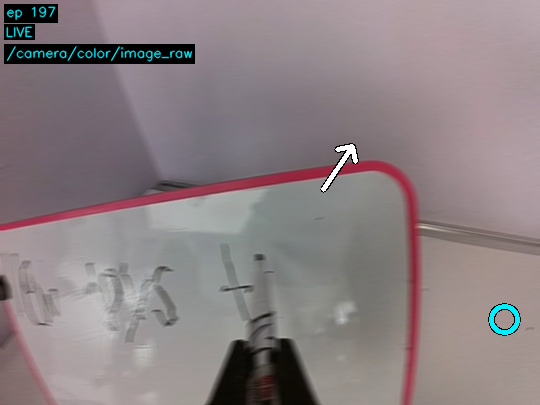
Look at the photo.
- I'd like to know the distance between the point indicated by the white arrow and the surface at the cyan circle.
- 35.4 centimeters.
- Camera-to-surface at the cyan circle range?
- 27.6 centimeters.
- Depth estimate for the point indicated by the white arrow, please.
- 45.2 centimeters.
